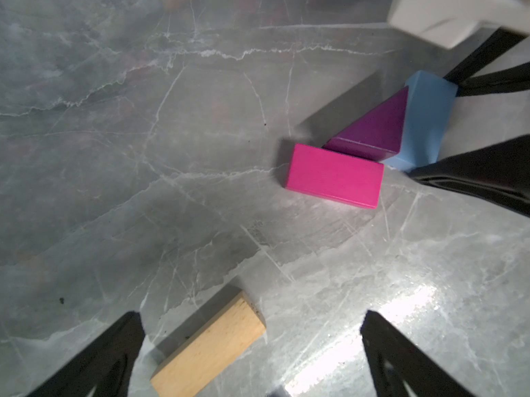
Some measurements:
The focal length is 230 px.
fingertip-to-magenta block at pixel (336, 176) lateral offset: 0.05 m to the right
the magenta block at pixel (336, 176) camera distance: 0.15 m
